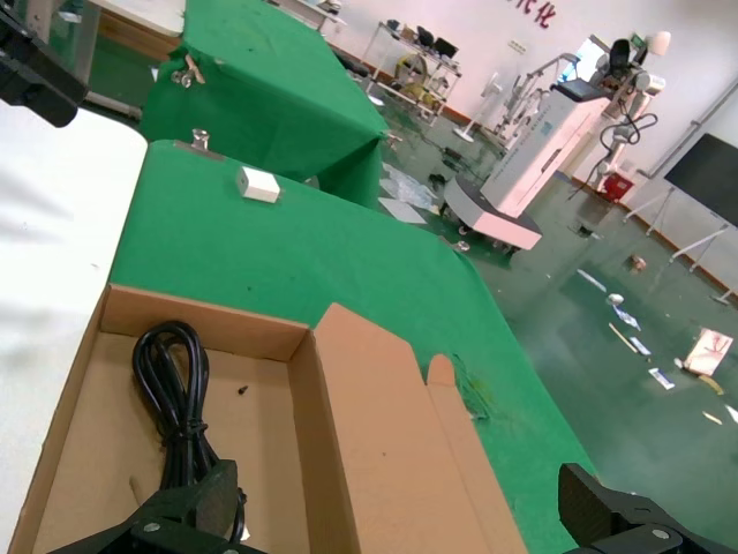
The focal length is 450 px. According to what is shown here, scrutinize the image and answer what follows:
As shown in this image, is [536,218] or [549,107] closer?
[549,107]

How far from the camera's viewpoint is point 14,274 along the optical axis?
1.237 ft

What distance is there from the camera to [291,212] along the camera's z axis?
69.5cm

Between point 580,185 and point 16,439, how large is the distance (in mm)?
7308

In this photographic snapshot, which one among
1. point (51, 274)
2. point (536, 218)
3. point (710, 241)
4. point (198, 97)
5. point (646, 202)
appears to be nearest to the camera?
point (51, 274)

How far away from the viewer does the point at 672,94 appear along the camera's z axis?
608.7 cm

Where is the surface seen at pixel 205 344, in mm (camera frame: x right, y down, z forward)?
(-152, 59, 415)

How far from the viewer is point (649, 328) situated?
3.75 metres

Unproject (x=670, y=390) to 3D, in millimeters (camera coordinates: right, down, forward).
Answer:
(1989, 735, 2973)

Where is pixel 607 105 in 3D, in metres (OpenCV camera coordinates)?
(1.461, -1.082, 2.776)

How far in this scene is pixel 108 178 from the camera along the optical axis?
53.9 cm

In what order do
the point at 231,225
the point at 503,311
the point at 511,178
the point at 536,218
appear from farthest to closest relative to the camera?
the point at 536,218 → the point at 511,178 → the point at 503,311 → the point at 231,225

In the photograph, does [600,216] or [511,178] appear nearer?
[511,178]

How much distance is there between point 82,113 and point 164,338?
0.43 metres

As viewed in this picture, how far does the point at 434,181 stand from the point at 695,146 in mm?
4199

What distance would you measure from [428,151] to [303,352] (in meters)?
4.44

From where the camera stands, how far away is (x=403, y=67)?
17.695 ft

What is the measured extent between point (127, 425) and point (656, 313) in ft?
15.54

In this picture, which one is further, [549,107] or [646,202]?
[646,202]

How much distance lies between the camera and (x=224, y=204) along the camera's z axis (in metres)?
0.62

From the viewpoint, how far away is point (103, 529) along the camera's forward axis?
275 millimetres

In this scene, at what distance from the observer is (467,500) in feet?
1.41

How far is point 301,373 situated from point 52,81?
301 mm
